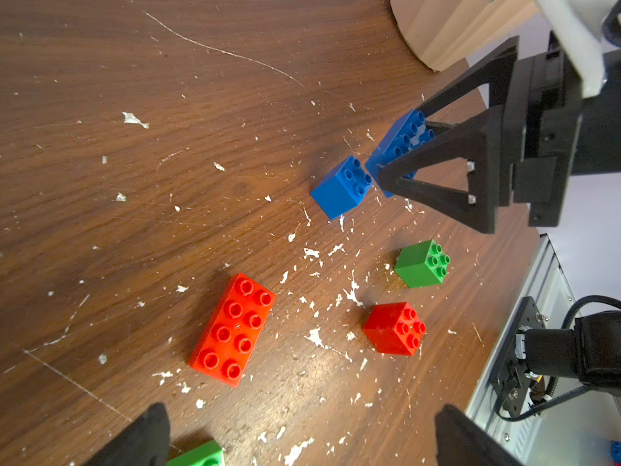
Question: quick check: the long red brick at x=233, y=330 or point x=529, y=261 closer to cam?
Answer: the long red brick at x=233, y=330

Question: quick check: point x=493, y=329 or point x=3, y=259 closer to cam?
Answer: point x=3, y=259

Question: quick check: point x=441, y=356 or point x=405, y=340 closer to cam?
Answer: point x=405, y=340

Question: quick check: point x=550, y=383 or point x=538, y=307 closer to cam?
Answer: point x=550, y=383

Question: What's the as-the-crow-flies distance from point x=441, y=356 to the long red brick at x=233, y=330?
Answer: 26.1 centimeters

